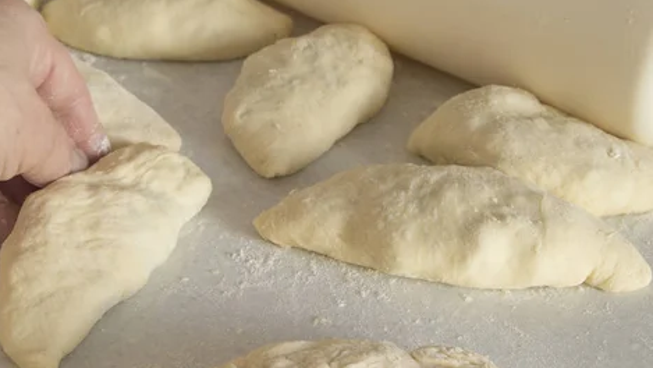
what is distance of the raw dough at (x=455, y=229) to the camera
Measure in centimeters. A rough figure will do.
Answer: The raw dough at (x=455, y=229) is at a depth of 56 cm.
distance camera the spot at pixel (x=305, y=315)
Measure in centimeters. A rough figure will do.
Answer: From the viewpoint of this photo, the spot at pixel (x=305, y=315) is 56 cm away.
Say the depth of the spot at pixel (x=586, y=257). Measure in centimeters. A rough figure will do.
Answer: The z-distance from the camera to the spot at pixel (x=586, y=257) is 56 cm.
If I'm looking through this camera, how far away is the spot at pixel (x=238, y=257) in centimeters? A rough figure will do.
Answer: Relative to the camera, the spot at pixel (x=238, y=257) sits at a depth of 59 cm.
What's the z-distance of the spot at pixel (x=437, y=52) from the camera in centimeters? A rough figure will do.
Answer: Along the camera's viewing axis, the spot at pixel (x=437, y=52) is 66 cm out.
